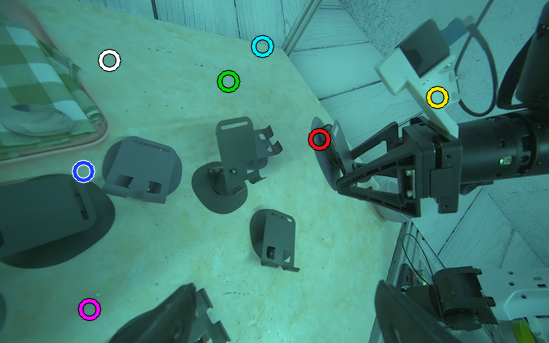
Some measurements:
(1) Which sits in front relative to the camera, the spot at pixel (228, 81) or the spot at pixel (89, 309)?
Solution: The spot at pixel (89, 309).
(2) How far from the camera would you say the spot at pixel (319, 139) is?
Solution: Around 21.9 cm.
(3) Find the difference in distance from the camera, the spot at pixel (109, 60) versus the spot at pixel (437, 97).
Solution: Around 12.4 cm.
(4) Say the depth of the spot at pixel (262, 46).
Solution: Around 61.9 cm.
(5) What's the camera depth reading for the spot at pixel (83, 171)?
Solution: Around 20.8 cm.
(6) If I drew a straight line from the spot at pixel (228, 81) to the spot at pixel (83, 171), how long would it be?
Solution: Around 31.7 cm.
